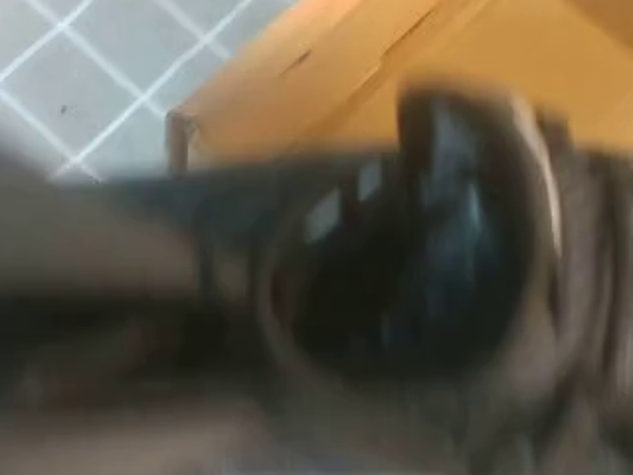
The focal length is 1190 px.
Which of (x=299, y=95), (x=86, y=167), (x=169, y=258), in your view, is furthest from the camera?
(x=86, y=167)

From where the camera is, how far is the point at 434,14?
0.501 metres

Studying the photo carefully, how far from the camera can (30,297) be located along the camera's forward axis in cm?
17.5

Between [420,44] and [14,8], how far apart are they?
17.4 centimetres

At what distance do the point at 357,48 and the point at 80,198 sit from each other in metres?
0.264

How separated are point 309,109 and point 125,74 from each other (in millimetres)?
95

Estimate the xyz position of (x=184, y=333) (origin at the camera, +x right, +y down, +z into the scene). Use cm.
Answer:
(-2.1, 1.6, 19.4)

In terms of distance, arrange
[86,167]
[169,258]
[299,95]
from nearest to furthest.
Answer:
[169,258], [299,95], [86,167]

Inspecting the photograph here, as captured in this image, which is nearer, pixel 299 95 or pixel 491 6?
pixel 299 95

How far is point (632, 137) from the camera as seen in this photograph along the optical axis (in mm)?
499

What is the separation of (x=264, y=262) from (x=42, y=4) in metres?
0.340

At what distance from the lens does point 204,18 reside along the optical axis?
51.4 cm

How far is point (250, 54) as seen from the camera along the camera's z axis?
36.8 centimetres

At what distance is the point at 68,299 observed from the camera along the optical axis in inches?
7.08

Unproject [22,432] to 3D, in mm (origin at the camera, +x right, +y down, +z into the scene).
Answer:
(-41, 27, 170)

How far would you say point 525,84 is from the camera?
0.496 m

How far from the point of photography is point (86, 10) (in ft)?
1.669

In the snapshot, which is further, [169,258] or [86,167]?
[86,167]

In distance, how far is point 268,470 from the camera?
20.0 cm

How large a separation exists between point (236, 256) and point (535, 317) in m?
0.051

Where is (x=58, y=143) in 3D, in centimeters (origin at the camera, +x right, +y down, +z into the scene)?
(-10.6, -3.9, 48.9)
